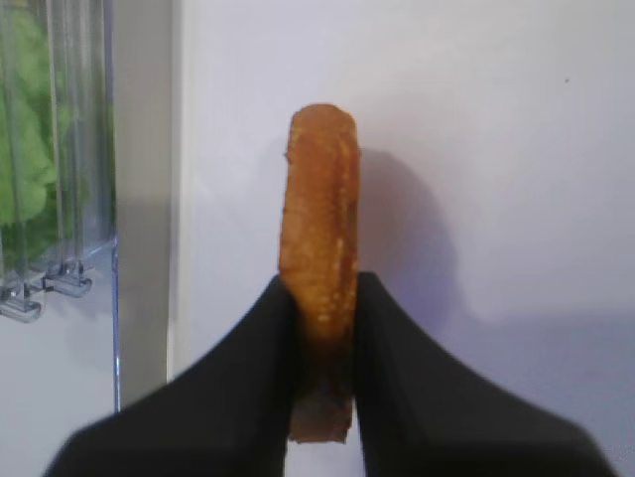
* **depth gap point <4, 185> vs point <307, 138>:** 5.8 cm
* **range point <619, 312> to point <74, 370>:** 26.3 cm
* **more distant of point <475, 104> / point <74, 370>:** Point <74, 370>
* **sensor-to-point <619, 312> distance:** 16.1 cm
